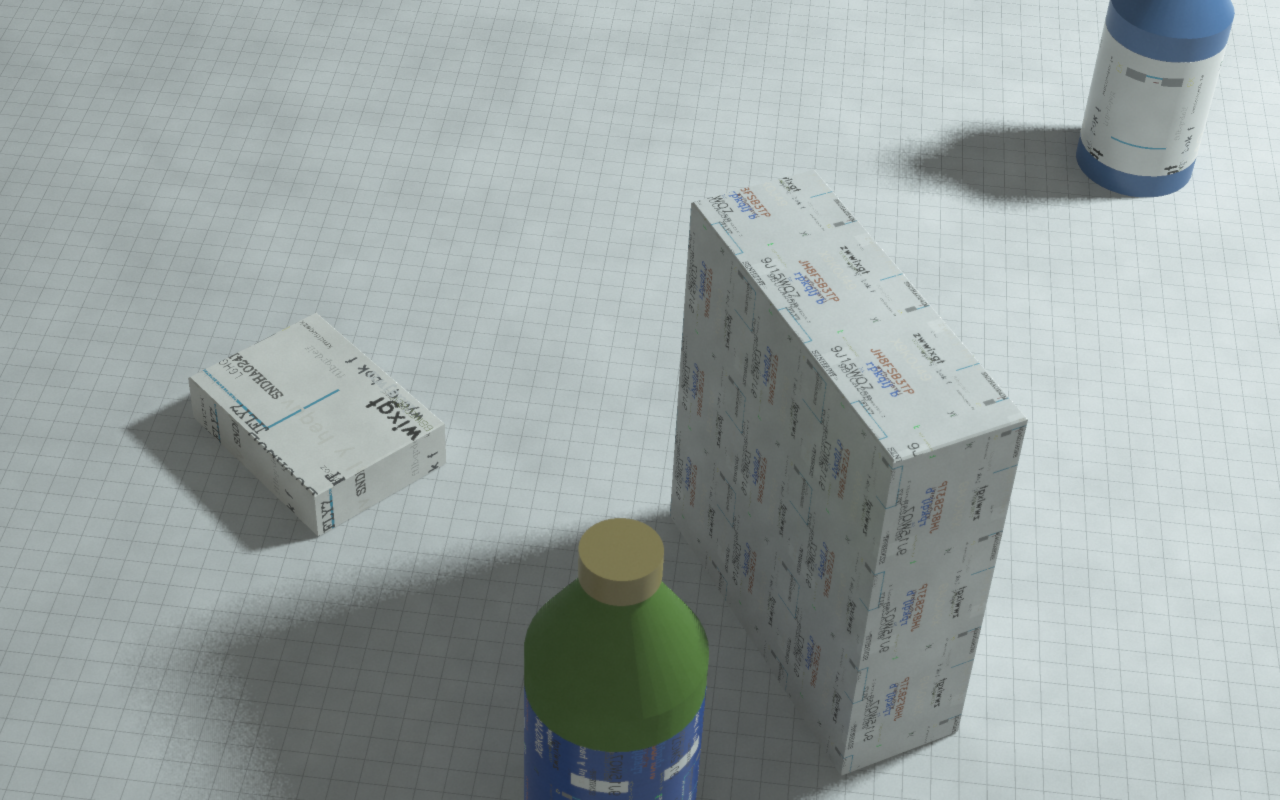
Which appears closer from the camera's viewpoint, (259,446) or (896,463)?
(896,463)

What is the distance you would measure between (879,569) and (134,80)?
2.062 feet

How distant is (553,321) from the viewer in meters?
1.105

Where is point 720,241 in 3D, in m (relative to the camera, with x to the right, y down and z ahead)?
(0.032, -0.064, 0.862)

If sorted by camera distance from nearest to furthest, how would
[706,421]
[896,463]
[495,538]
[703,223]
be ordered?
[896,463] → [703,223] → [706,421] → [495,538]

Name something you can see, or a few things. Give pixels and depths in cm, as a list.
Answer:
- bottle (614, 678): 76.1 cm

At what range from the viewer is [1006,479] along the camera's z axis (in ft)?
2.665

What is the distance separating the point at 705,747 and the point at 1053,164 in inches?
18.33

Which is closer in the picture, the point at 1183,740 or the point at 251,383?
the point at 1183,740

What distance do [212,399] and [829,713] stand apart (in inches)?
13.09

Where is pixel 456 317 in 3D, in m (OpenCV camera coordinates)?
(-0.094, -0.042, 1.105)

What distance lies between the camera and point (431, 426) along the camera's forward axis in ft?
3.300

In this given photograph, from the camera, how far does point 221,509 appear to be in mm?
1000

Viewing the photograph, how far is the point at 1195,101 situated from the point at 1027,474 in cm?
25.8

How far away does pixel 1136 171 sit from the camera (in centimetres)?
118.8

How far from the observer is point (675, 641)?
2.524 ft

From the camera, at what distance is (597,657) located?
0.760m

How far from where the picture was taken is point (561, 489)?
3.340 ft
